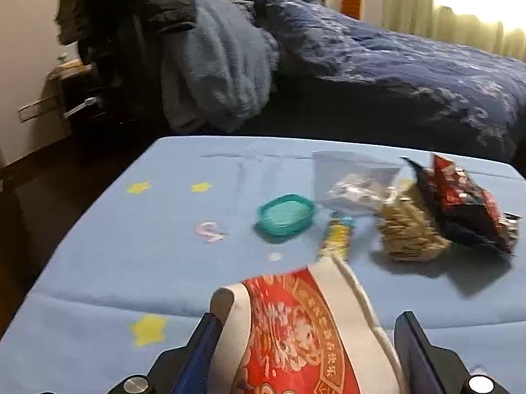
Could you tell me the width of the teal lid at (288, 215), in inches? I'd estimate 2.3 inches.
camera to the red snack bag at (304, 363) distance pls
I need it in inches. Close to 3.7 inches.
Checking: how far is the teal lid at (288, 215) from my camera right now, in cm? Maybe 30.9 centimeters.
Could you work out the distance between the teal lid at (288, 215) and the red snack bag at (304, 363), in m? It's about 0.222 meters.
